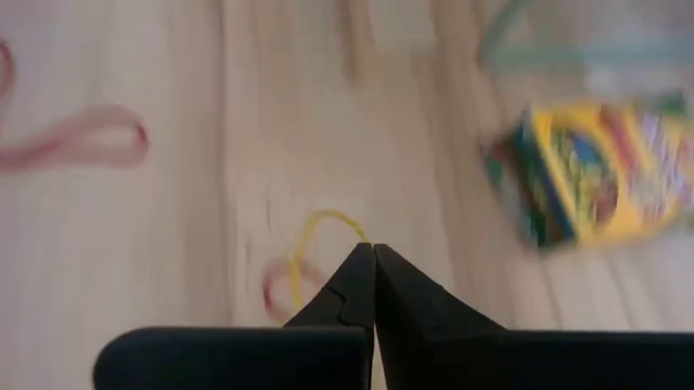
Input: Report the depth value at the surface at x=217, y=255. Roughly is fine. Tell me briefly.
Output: The distance between the lens and the surface at x=217, y=255 is 17 cm.
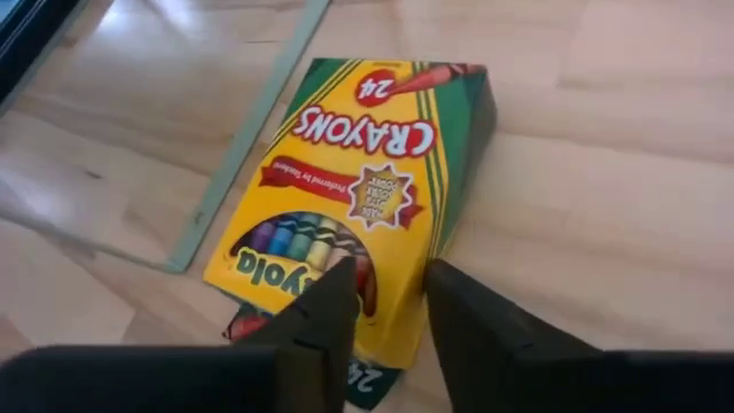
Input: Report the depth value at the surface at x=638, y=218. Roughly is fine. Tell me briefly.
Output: The distance between the lens and the surface at x=638, y=218 is 11 cm.
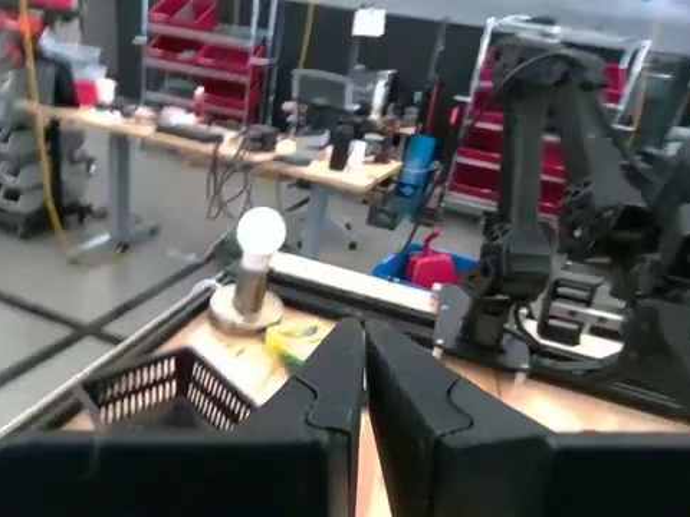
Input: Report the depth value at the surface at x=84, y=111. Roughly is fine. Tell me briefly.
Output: The distance between the lens and the surface at x=84, y=111 is 214 cm.
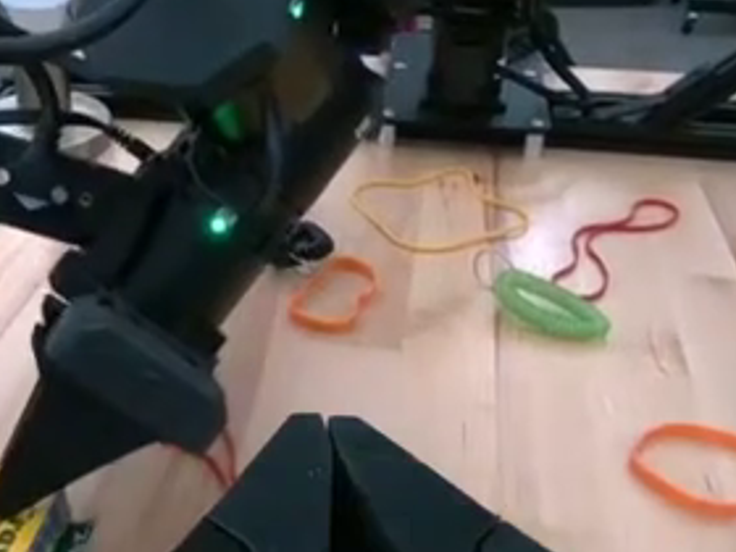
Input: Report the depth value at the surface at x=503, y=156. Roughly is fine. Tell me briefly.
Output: The distance between the lens and the surface at x=503, y=156 is 64 cm.
